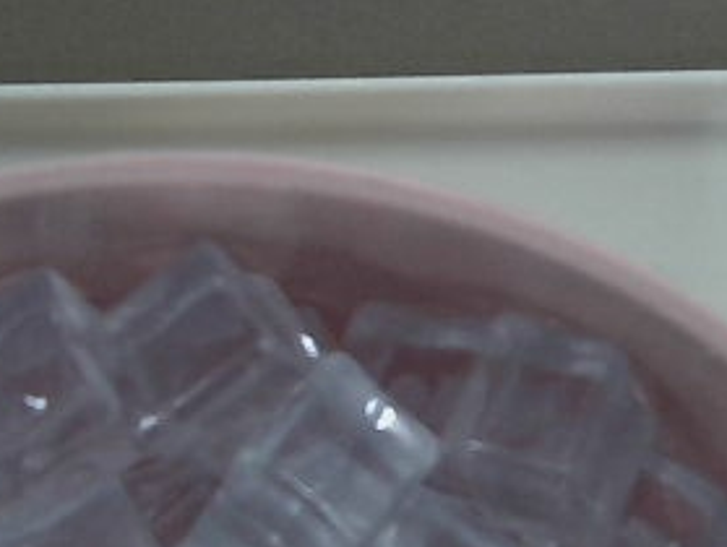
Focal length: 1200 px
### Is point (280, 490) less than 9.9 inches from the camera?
yes

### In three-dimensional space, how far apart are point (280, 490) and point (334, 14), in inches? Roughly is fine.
~4 inches

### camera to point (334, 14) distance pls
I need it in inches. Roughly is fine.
~9 inches

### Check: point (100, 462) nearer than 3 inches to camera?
no

